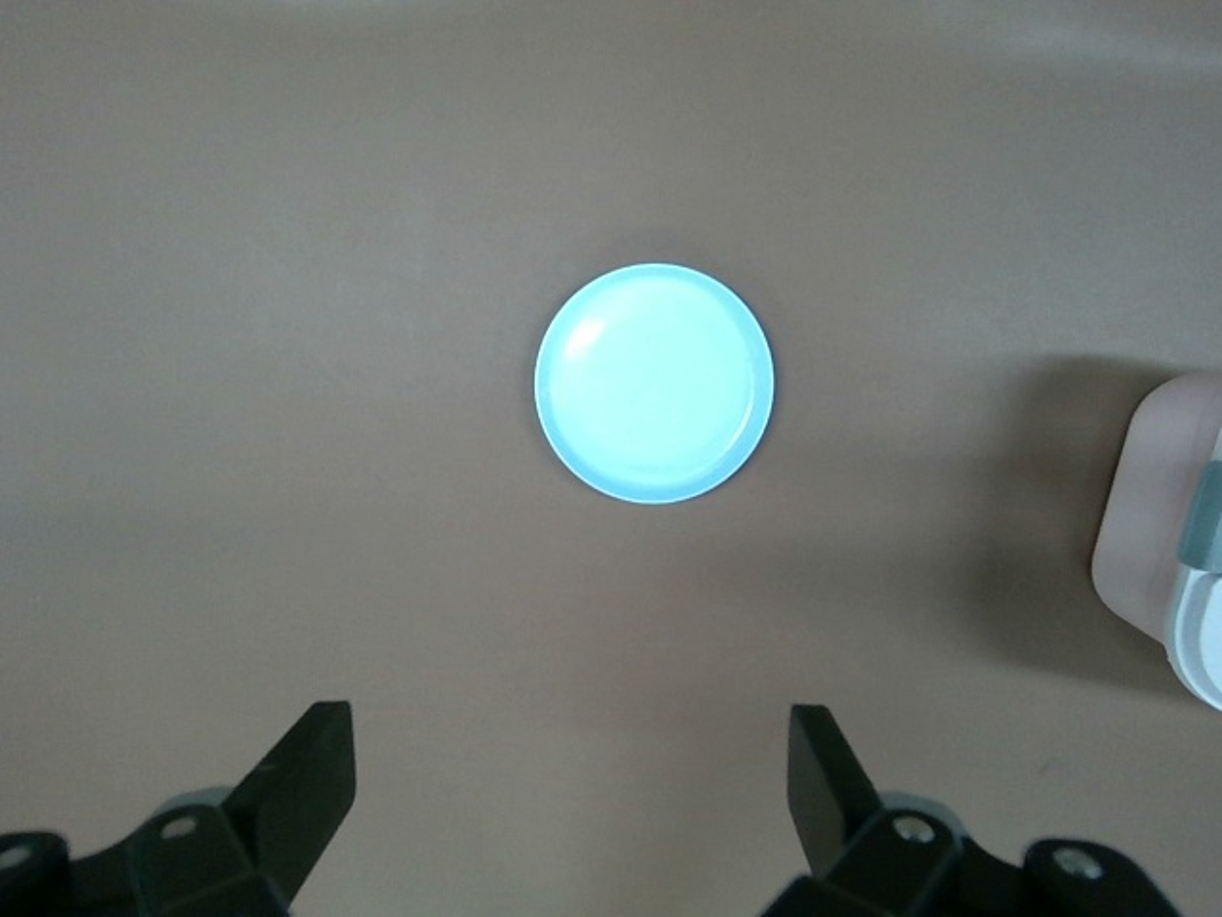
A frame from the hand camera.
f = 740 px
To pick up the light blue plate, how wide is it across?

about 18.5 cm

